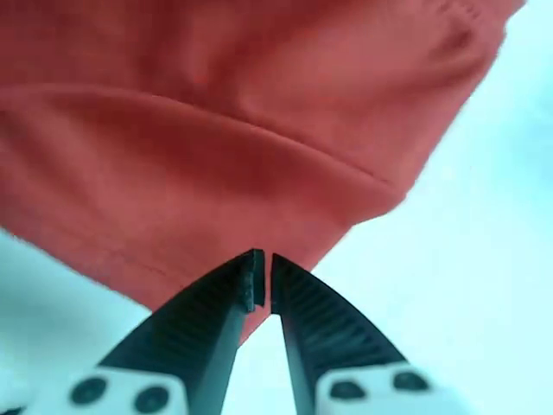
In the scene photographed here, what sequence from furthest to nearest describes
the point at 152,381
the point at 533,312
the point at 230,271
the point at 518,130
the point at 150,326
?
the point at 533,312, the point at 518,130, the point at 230,271, the point at 150,326, the point at 152,381

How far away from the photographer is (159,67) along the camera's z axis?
132 mm

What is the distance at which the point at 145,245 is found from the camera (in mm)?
148

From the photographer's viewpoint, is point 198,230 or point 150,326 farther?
point 198,230

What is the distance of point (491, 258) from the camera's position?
6.38 inches

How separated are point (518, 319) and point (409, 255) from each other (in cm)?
6.1

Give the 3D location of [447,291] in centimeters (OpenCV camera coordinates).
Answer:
(6.9, 3.6, 16.7)

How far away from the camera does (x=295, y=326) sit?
0.096m

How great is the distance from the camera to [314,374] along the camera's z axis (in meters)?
0.080

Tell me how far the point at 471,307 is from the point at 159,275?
13.2 centimetres

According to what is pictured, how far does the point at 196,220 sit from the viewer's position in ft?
0.486

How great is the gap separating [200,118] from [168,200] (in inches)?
1.30

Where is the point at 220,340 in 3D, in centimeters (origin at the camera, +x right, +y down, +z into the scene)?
(-1.5, 3.2, 9.4)

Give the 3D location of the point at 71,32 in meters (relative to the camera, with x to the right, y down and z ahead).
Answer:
(-0.070, -0.058, 0.128)

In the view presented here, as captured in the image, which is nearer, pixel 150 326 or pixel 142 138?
pixel 150 326

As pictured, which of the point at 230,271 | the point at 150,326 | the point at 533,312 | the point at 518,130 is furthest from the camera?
the point at 533,312

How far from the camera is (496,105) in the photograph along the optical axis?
141 mm

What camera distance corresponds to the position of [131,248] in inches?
5.82

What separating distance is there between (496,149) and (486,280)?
5.6 cm

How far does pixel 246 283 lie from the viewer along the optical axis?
0.118 meters

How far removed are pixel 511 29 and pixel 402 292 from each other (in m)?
0.106

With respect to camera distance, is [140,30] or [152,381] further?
[140,30]

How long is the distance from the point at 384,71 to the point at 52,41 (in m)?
0.111
